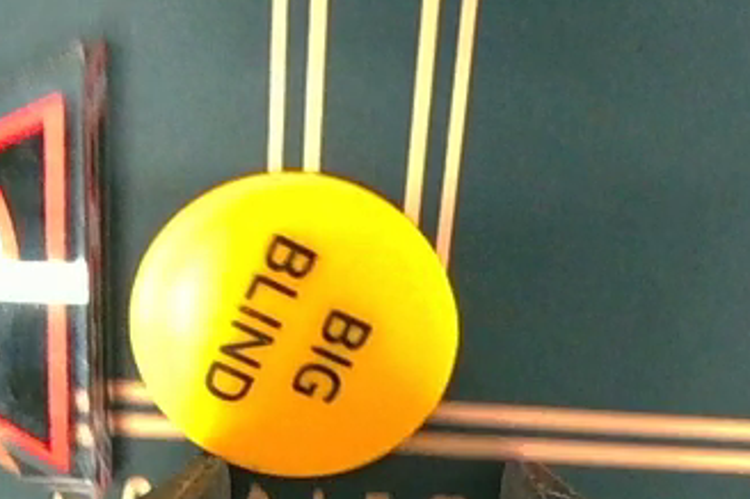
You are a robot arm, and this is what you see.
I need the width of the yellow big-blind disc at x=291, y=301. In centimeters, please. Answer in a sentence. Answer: The real-world width of the yellow big-blind disc at x=291, y=301 is close to 4.7 centimeters.
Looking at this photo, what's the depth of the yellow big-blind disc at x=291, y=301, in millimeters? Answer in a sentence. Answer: The distance between the lens and the yellow big-blind disc at x=291, y=301 is 128 millimeters.
